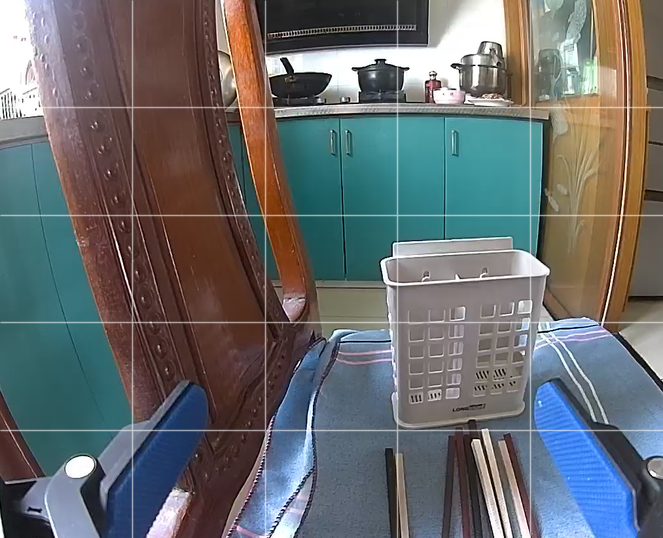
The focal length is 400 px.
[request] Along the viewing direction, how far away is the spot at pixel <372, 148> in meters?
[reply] 1.67 m.
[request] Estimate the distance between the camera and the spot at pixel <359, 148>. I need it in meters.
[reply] 1.68 m.
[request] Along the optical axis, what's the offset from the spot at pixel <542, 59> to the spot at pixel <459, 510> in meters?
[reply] -1.18 m.
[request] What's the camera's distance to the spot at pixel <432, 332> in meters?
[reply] 0.40 m.
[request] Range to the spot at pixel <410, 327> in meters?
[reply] 0.40 m.
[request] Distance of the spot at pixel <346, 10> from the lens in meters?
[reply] 1.77 m.
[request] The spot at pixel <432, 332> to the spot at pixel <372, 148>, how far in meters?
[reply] 1.41 m.
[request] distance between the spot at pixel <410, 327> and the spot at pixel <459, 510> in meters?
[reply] 0.19 m.
